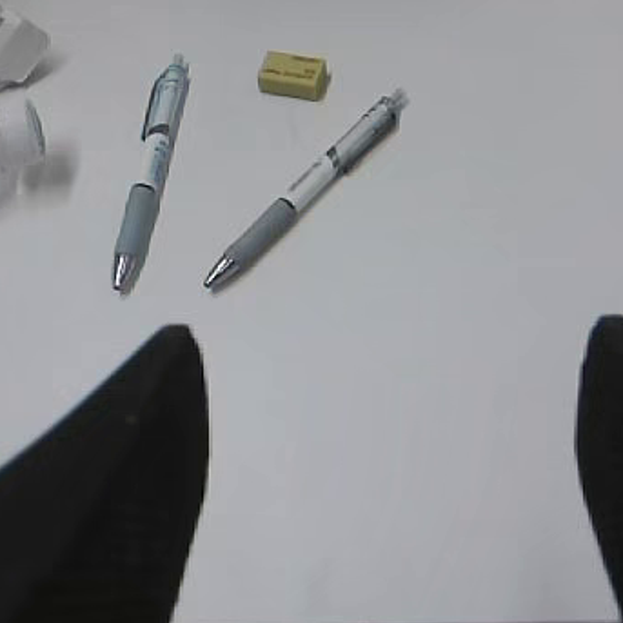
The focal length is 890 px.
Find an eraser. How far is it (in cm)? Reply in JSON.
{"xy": [295, 75], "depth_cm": 46.3}
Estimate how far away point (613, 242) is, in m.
0.407
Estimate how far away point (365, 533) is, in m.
0.329
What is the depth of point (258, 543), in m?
0.327
